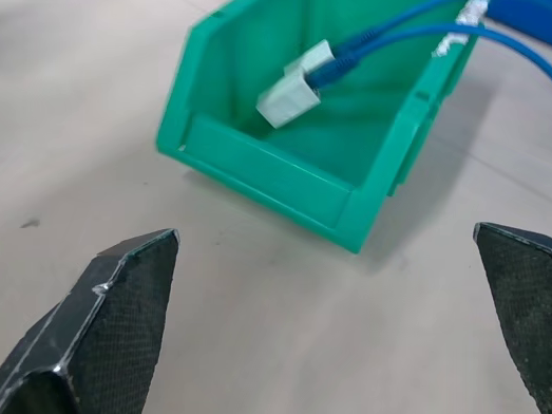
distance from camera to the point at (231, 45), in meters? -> roughly 0.214 meters
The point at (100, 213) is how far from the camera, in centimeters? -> roughly 22.5 centimeters
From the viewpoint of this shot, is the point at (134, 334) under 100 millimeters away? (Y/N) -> Y
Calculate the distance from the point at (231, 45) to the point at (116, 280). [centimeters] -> roughly 17.3 centimeters
